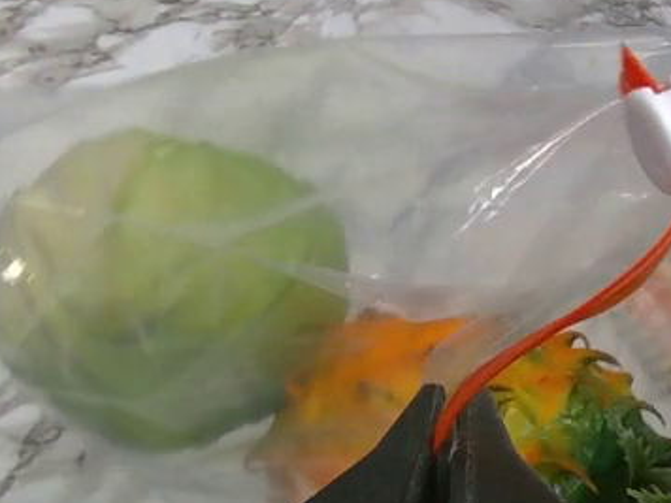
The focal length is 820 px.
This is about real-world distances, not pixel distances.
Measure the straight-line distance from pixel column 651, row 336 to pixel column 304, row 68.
~29.0 cm

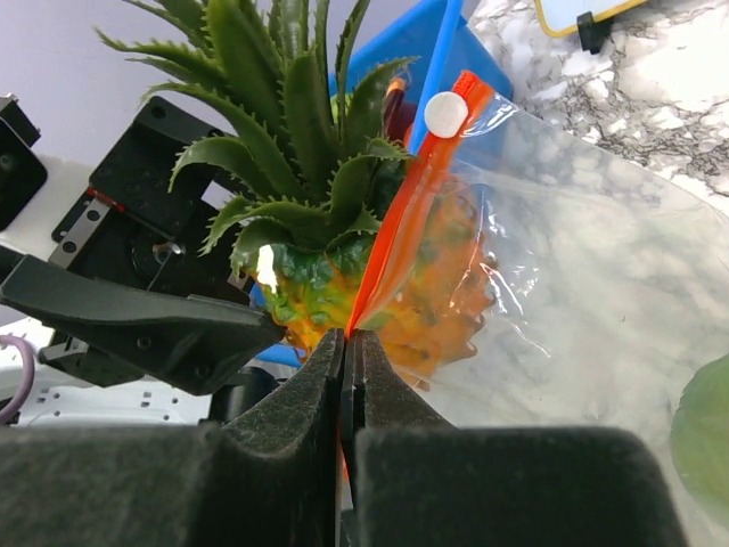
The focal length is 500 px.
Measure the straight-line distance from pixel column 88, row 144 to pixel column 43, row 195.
~46.6 cm

